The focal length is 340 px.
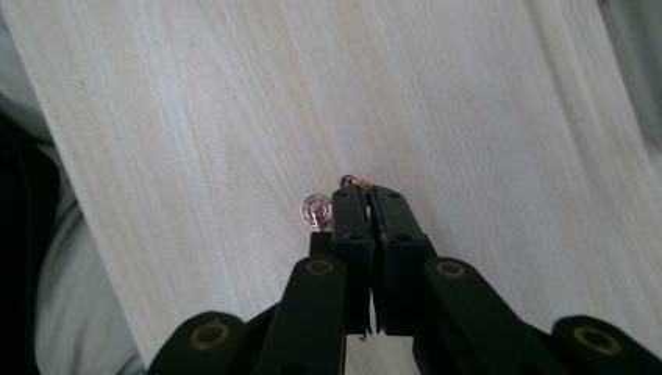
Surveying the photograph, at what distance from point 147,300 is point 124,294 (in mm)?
10

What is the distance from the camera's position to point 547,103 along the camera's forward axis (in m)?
0.13

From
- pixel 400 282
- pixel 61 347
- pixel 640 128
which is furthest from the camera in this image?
pixel 61 347

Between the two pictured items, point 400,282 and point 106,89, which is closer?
point 400,282

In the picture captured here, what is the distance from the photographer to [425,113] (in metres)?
0.13

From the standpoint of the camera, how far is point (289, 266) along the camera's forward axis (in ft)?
0.45

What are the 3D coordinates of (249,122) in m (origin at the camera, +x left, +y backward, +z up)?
(0.032, -0.135, 0.026)

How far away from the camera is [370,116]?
13.3 centimetres

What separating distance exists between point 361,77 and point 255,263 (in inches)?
3.37

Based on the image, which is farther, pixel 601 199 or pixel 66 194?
pixel 66 194

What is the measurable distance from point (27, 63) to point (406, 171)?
159mm

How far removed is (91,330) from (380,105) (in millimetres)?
236

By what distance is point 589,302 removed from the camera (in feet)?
0.43

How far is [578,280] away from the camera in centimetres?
13.2

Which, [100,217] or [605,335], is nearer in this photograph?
[605,335]

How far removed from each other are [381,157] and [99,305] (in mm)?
216

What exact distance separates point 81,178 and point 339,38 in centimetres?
12.0

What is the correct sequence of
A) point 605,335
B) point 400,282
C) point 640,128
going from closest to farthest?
1. point 605,335
2. point 400,282
3. point 640,128

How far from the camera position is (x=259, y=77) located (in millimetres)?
134

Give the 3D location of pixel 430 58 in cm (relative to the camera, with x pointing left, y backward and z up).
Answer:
(-3.9, -13.1, 5.0)

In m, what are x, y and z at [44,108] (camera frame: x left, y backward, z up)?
(0.117, -0.138, 0.032)

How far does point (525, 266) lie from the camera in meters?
0.13

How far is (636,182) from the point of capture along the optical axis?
12.9 cm
